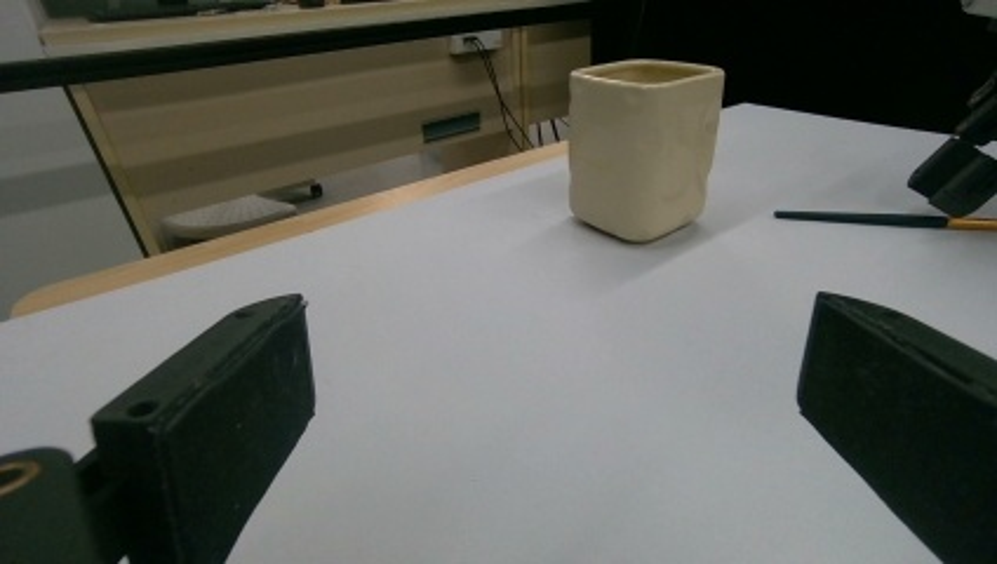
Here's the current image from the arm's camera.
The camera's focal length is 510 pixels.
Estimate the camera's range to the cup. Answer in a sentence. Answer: Along the camera's viewing axis, the cup is 12.4 inches out.
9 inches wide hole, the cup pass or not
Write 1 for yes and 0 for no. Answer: 1
